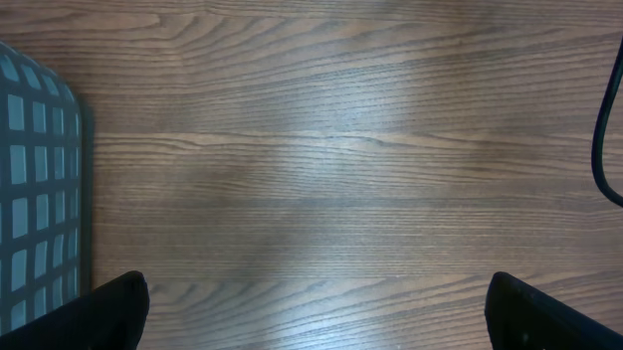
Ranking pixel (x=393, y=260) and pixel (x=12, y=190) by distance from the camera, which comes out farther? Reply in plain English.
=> That's pixel (x=393, y=260).
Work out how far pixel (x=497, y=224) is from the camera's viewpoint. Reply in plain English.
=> It's 37.1cm away.
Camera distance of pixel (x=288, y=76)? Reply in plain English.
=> About 34.6cm.
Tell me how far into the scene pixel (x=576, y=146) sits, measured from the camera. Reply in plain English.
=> 37.3cm from the camera.
